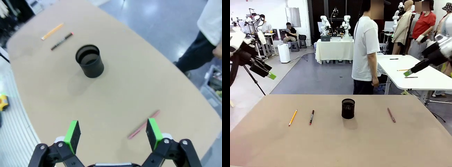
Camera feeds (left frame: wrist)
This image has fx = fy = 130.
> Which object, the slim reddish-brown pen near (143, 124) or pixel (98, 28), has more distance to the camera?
pixel (98, 28)
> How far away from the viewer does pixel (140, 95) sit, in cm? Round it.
43
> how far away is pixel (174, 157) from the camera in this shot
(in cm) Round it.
9
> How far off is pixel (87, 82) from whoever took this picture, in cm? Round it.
47
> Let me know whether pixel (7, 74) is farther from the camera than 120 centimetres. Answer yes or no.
no
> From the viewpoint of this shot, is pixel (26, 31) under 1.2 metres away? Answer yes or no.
yes
